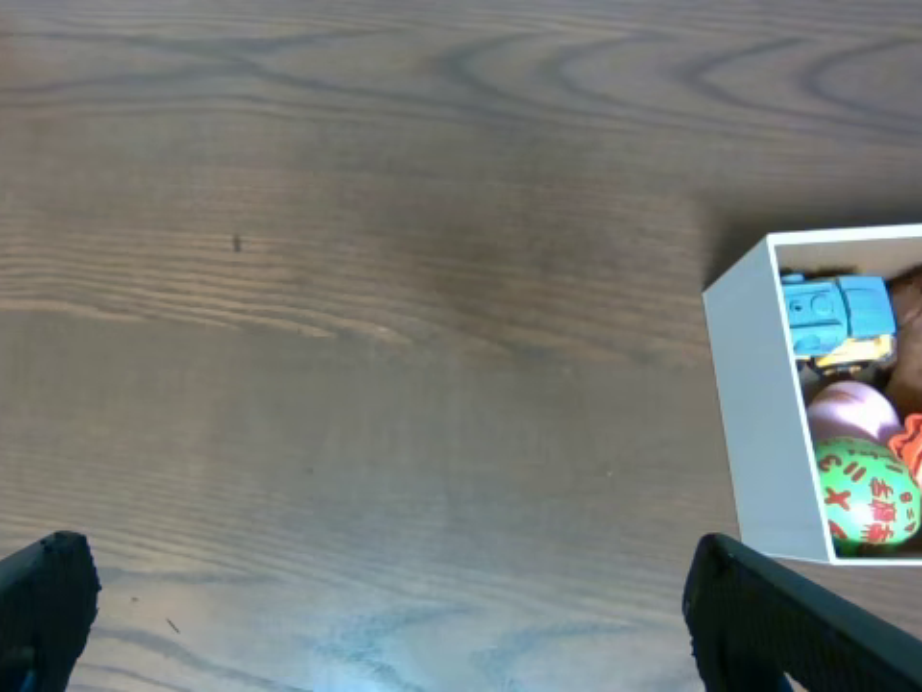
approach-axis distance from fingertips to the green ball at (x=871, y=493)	19 cm.
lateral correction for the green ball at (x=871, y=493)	Right.
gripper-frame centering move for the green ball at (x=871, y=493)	Right 26 cm, down 14 cm.
